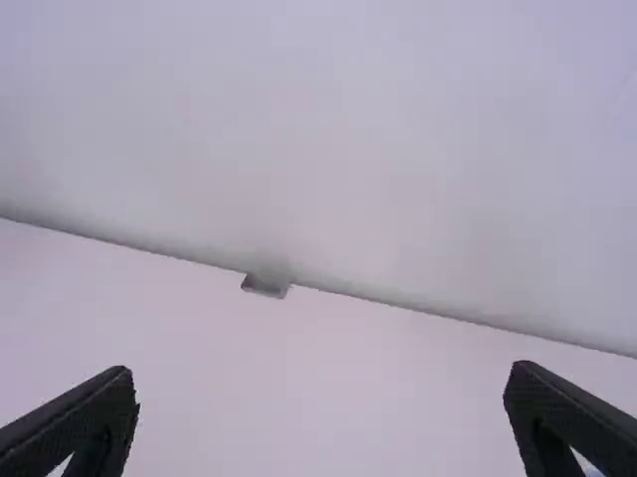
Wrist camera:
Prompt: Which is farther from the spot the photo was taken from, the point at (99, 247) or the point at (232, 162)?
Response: The point at (99, 247)

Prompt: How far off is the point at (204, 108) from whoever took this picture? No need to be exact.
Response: 45cm

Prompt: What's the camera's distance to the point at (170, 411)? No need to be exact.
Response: 41cm

